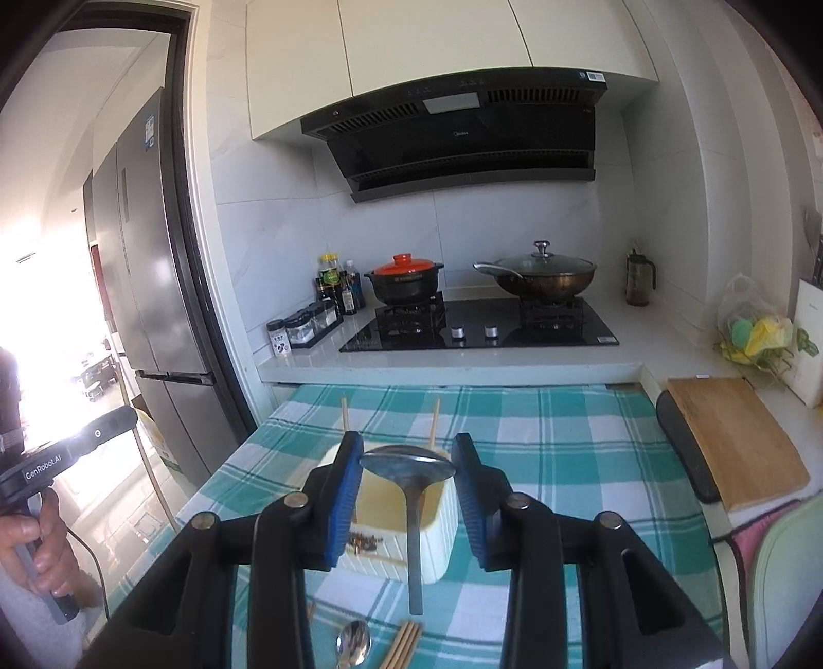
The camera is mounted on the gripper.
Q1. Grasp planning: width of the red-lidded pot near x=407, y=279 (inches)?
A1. Roughly 8.6 inches.

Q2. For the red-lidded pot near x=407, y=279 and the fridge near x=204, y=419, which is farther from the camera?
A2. The fridge sits farther back.

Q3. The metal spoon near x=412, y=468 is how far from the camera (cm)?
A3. About 11.1 centimetres.

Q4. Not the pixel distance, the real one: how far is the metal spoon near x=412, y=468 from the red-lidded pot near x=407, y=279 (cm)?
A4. Just about 82.3 centimetres.

